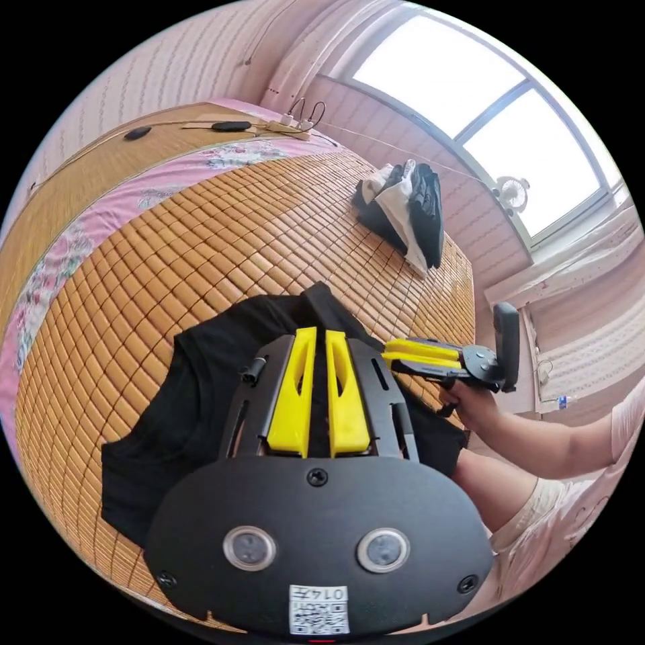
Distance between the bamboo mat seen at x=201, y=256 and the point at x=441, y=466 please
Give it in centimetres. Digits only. 63.7
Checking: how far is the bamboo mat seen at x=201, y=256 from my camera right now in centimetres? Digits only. 25.8
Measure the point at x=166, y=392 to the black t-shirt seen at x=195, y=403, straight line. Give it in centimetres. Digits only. 4.0
